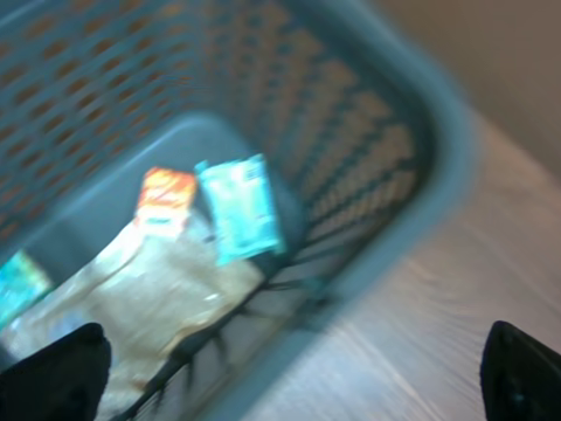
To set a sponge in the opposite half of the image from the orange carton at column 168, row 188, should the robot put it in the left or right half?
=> right
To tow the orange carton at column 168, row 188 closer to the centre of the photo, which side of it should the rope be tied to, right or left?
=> right
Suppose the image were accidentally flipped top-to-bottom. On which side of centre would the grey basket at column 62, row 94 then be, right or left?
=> left
